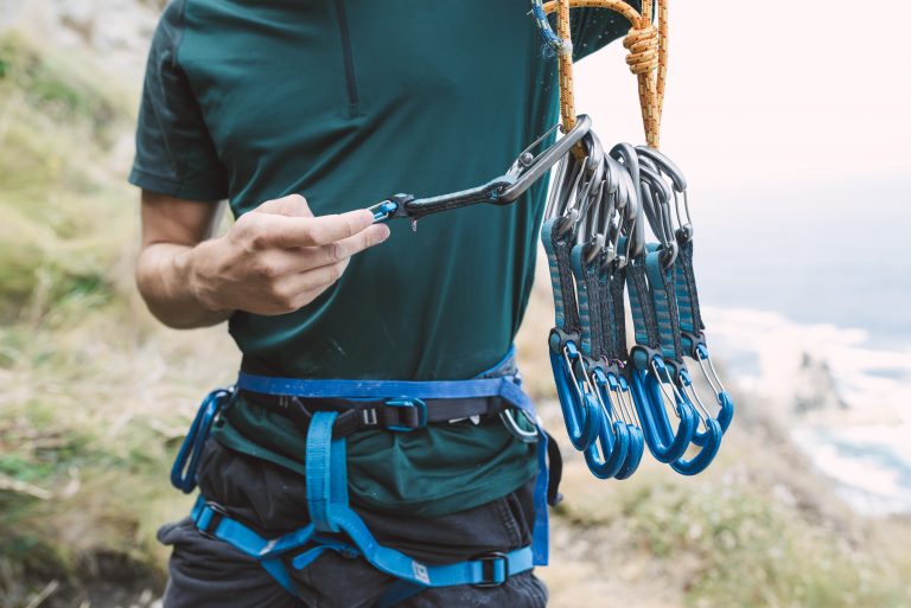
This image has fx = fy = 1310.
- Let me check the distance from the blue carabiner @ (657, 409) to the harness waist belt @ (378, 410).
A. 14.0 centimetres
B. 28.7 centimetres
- B.
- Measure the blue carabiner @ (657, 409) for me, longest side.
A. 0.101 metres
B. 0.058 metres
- A.
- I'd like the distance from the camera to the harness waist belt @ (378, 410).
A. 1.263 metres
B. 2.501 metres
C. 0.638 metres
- A.
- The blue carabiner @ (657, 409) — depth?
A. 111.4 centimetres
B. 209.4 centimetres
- A.
